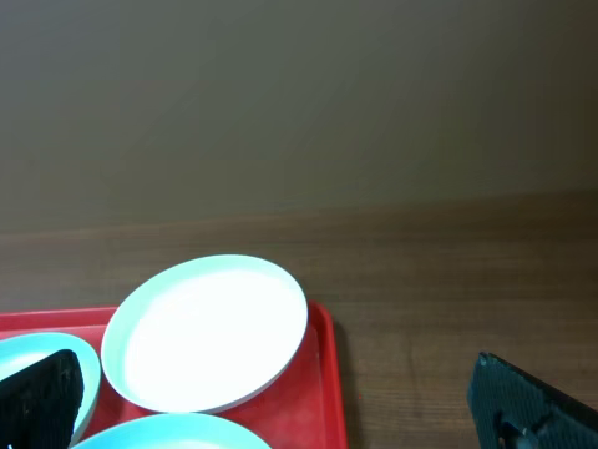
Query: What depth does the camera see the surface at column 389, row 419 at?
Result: 29.1 centimeters
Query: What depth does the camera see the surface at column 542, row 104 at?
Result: 53.8 centimeters
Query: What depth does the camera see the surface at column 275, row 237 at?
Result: 55.9 centimeters
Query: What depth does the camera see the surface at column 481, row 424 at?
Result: 9.3 centimeters
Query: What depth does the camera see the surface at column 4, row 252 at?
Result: 60.3 centimeters
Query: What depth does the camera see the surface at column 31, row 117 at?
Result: 57.7 centimeters
